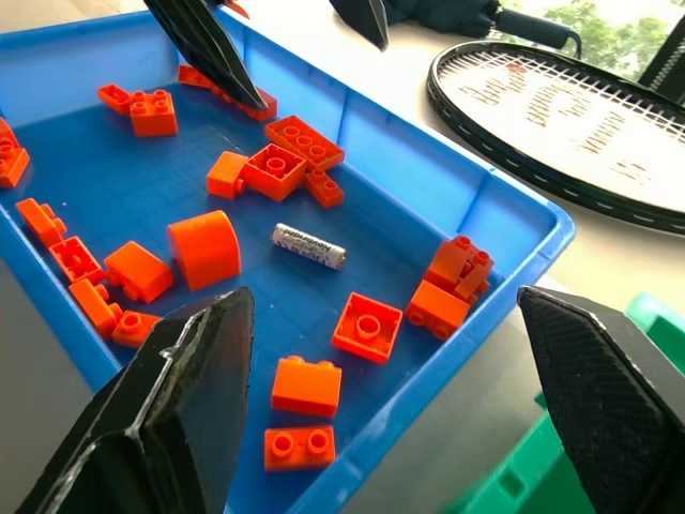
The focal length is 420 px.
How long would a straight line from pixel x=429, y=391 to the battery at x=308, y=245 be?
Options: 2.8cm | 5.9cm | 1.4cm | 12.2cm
12.2cm

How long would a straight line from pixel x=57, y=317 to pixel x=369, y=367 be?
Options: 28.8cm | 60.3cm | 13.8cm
13.8cm

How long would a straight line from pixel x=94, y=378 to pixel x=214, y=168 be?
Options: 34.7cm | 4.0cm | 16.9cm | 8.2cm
16.9cm

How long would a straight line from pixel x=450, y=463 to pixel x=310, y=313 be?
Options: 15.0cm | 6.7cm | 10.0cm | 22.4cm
10.0cm

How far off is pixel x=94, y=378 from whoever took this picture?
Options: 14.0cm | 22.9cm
14.0cm

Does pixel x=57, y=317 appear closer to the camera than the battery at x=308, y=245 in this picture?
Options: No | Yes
Yes

